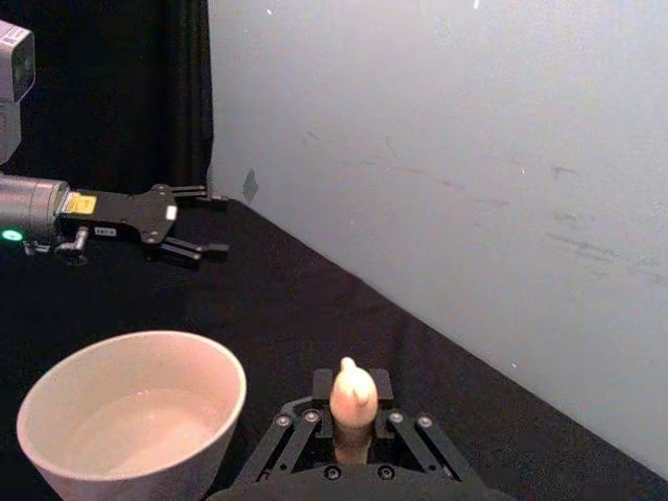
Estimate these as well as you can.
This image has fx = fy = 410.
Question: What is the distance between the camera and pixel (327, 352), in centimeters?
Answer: 44.7 centimeters

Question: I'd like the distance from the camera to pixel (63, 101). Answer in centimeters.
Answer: 81.9 centimeters

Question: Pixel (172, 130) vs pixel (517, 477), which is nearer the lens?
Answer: pixel (517, 477)

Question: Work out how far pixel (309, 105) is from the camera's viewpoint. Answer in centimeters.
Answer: 66.0 centimeters

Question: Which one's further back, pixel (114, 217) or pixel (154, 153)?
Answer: pixel (154, 153)

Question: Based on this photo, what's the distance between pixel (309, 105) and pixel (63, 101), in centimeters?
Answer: 53.4 centimeters

